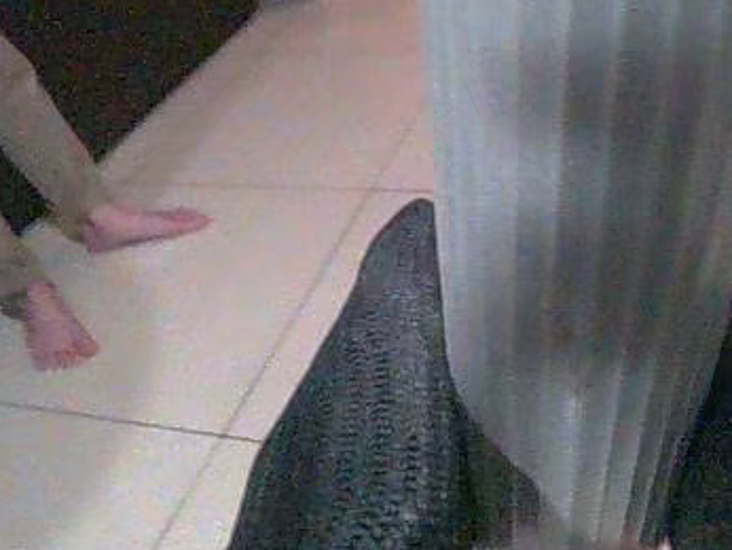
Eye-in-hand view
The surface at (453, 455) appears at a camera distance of 7.2 centimetres.
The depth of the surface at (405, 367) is 7.3 centimetres.
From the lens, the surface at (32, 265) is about 138.3 centimetres away.
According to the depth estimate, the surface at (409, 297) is 7.7 centimetres from the camera.
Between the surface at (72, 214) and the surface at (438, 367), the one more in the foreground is the surface at (438, 367).
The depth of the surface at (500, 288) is 6.0 centimetres.
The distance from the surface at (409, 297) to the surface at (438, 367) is 0.7 centimetres.
